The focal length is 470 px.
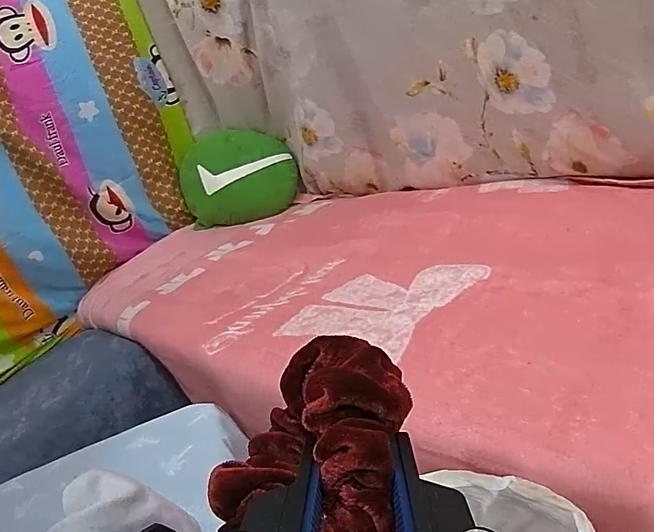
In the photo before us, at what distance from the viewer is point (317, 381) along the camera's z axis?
131mm

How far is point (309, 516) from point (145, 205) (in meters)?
1.36

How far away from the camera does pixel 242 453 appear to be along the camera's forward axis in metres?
0.55

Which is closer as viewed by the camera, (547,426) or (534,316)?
(547,426)

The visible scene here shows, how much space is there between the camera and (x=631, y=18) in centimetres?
61.3

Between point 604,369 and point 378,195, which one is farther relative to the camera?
point 378,195

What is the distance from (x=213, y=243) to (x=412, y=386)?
2.870 ft

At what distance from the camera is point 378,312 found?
0.62 meters

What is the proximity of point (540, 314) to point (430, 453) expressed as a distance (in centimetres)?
21.4

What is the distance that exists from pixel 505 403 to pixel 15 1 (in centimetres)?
145.1

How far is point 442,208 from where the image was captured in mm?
925

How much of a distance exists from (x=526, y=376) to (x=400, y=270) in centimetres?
33.3

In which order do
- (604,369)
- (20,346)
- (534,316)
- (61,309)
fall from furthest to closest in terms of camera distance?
(61,309), (20,346), (534,316), (604,369)

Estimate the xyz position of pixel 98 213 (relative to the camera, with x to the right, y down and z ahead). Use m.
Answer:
(-0.622, -0.160, 1.196)

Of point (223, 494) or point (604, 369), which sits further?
point (604, 369)

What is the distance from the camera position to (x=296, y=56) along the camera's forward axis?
3.746ft

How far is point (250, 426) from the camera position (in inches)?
24.31

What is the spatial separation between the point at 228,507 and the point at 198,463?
1.448 ft

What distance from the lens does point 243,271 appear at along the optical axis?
3.149 feet

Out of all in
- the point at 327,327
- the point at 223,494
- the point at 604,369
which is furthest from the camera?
the point at 327,327

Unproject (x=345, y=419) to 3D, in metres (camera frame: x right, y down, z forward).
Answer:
(0.005, 0.041, 0.122)

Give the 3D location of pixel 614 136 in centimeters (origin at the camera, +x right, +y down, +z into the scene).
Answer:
(52.1, -26.0, 74.8)

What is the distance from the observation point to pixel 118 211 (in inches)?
48.08
